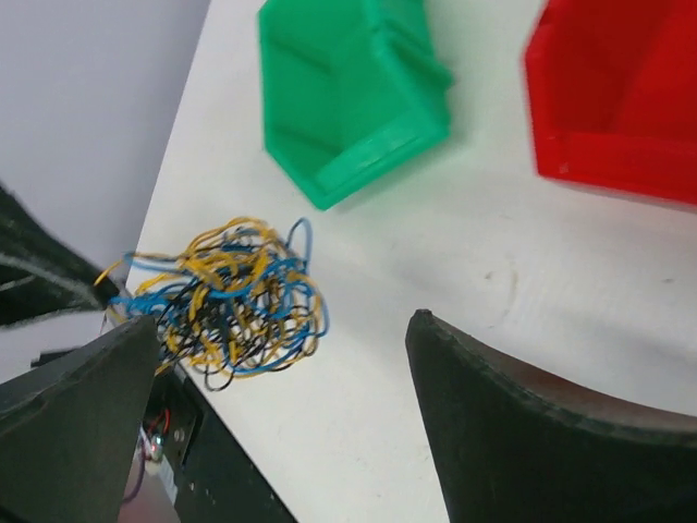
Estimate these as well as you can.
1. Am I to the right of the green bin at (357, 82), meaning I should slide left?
no
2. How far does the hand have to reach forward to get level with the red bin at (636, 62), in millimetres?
~143 mm
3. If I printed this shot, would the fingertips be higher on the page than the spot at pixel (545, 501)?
yes
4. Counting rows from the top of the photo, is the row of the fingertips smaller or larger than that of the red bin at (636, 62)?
larger
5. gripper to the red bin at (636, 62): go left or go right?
right
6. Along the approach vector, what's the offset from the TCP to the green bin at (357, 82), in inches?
~11.7 in
